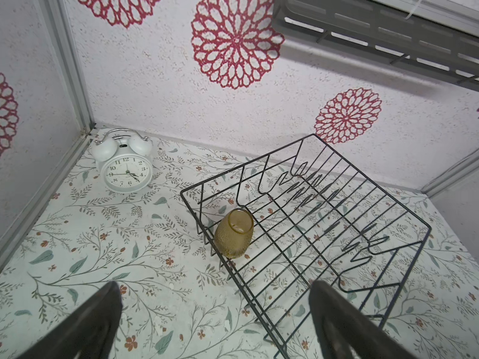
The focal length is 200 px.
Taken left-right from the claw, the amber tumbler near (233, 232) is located two centimetres right.
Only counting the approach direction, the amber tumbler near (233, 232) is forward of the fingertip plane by twenty-one centimetres.
